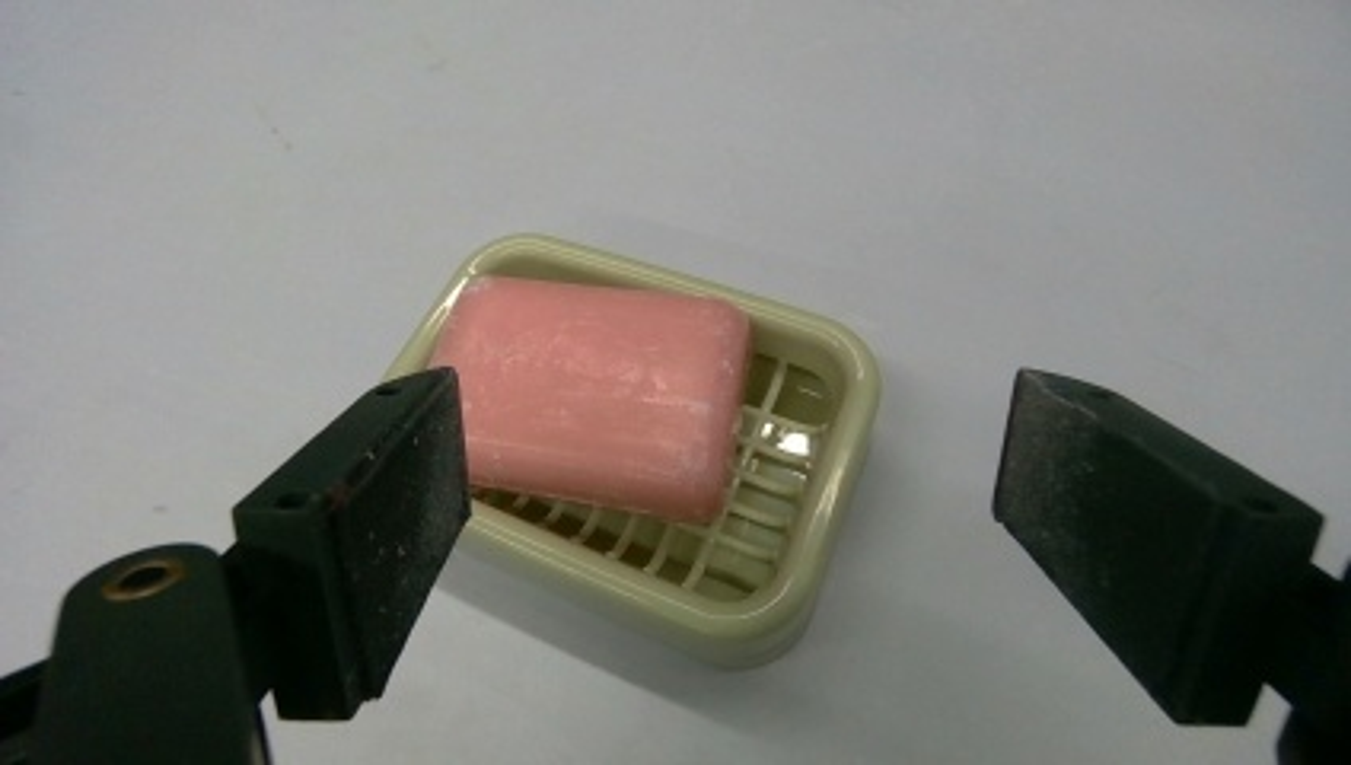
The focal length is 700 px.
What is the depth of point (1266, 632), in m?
0.066
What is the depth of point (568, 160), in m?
0.261
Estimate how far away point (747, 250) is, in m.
0.231
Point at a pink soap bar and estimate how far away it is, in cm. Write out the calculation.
Position in the image: (603, 368)
Edge pixels: (568, 497), (600, 289)
Apparent span = √((600 − 568)² + (497 − 289)²) = 210 px
Actual span ≈ 5.1 cm
Distance from the camera = focal length × actual span ÷ apparent span = 700 × 5.1 ÷ 210 = 17.0 cm
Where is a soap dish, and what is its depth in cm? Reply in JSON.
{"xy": [712, 584], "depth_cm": 15.7}
